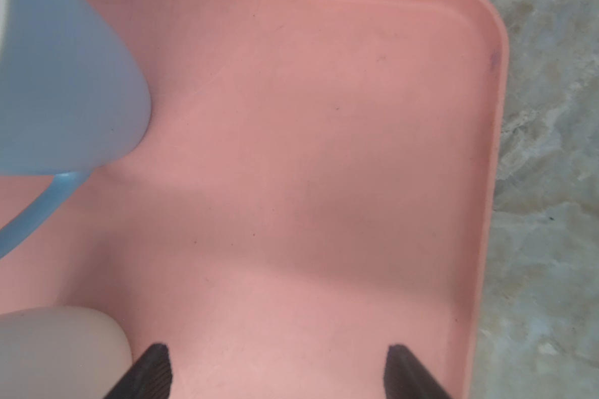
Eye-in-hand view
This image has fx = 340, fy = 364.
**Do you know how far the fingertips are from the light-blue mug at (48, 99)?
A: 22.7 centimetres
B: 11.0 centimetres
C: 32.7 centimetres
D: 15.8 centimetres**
B

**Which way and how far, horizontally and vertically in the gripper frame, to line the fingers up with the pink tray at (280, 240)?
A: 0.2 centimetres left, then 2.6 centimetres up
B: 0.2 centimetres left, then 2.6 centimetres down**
B

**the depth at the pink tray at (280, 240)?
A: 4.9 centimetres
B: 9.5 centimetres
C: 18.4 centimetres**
C

